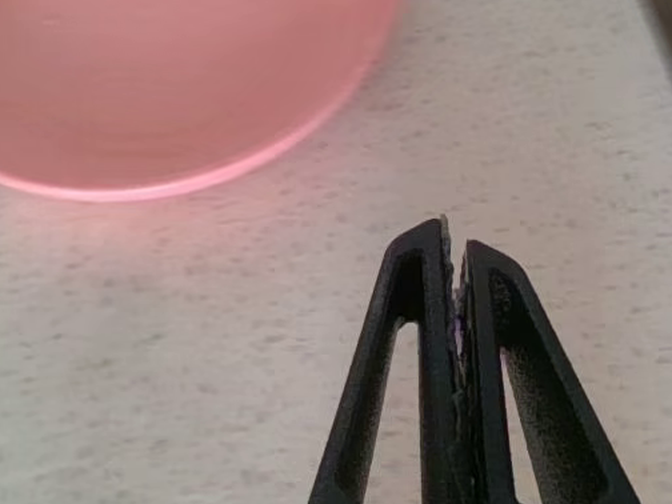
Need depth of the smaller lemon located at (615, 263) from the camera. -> Not in this picture
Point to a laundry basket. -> Can't see any laundry basket
